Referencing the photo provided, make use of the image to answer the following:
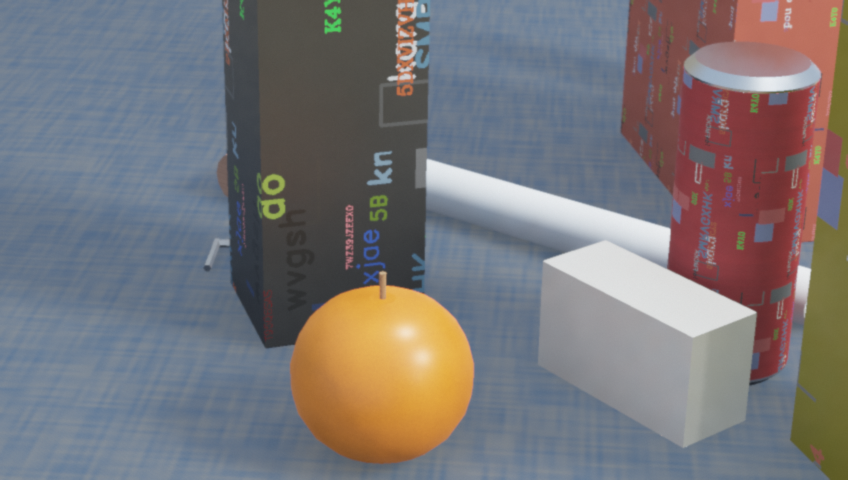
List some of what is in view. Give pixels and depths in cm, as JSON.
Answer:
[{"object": "block", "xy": [646, 341], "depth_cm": 67.0}]

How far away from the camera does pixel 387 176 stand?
0.722 metres

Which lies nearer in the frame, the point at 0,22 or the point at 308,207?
the point at 308,207

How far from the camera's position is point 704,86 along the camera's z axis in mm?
667

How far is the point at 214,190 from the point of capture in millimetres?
896

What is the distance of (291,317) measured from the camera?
734 mm

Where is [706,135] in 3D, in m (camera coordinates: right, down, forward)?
(0.110, -0.041, 0.672)

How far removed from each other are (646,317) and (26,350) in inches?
10.32

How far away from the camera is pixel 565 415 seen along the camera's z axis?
69.0cm

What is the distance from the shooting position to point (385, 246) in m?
0.735

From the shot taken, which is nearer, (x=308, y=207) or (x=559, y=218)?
(x=308, y=207)

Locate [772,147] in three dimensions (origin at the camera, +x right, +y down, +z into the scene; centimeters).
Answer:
(13.4, -3.6, 66.7)

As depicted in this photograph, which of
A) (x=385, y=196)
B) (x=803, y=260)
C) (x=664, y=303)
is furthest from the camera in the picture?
(x=803, y=260)

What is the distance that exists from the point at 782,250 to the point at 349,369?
18.7 cm

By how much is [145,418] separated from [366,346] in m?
0.112

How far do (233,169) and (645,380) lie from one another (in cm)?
20.6

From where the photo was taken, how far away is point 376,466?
0.652 m

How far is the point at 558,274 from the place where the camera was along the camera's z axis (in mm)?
703
